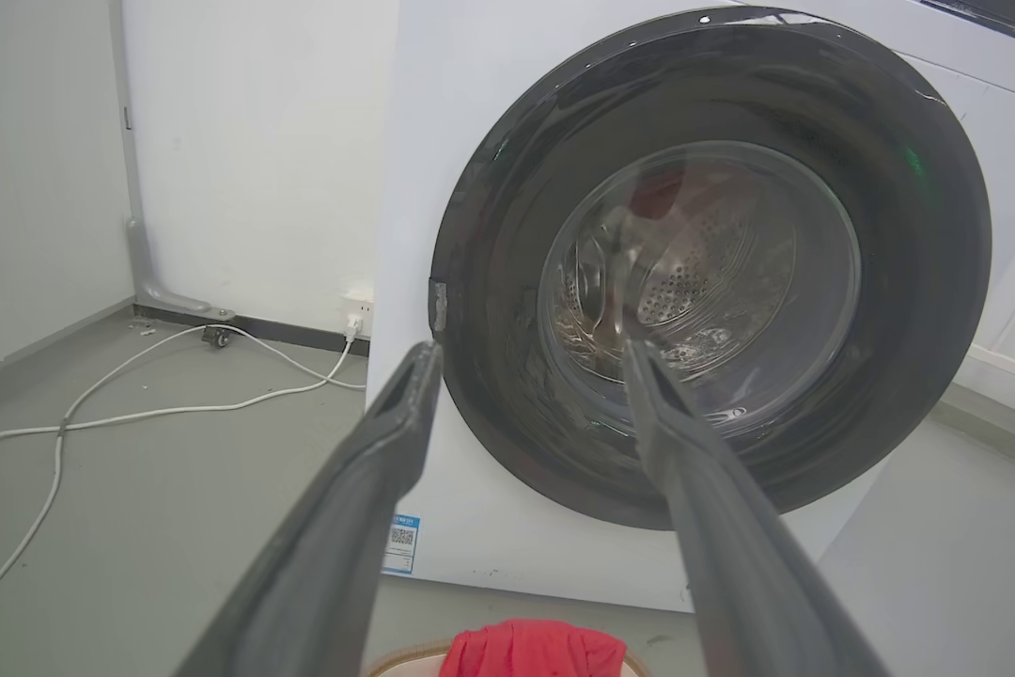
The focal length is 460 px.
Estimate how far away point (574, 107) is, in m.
0.349
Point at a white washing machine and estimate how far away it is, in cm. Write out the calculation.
Pixel: (735, 170)
Edges: (376, 305), (981, 305)
Apparent size = 981 - 376 = 605 px
Actual size ≈ 54.2 cm
Distance = focal length · actual size / apparent size = 460 · 54.2 / 605 = 41.2 cm
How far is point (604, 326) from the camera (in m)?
0.491
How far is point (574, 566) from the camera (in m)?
0.610
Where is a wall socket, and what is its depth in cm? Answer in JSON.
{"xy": [354, 307], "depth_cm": 111.4}
